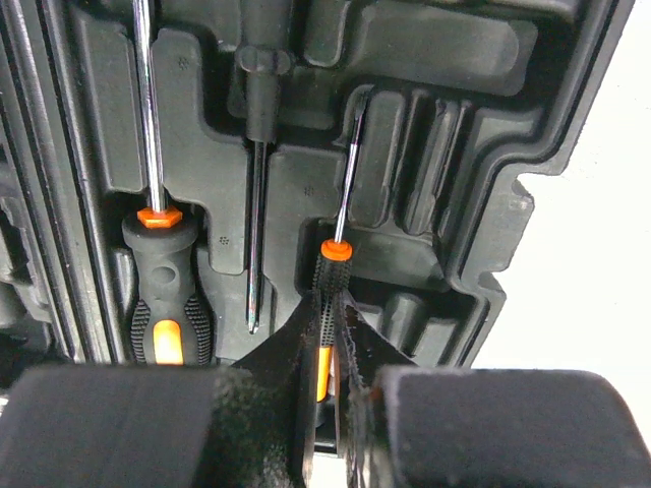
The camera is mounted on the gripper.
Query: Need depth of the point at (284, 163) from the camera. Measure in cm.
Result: 12.0
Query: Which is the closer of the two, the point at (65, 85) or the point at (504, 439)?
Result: point at (504, 439)
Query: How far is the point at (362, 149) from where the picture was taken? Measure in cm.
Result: 11.6
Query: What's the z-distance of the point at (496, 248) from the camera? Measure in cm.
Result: 11.9
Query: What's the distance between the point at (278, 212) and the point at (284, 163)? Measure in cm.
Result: 1.7
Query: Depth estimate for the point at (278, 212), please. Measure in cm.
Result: 12.9
